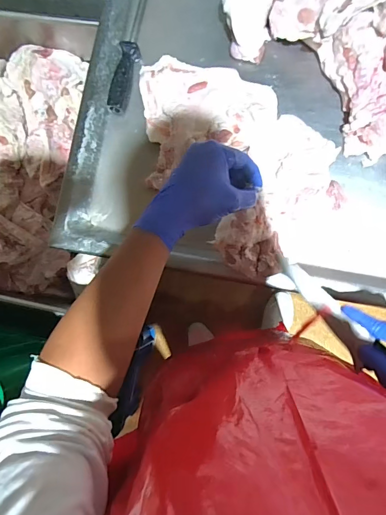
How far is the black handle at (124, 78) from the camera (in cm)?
61.7
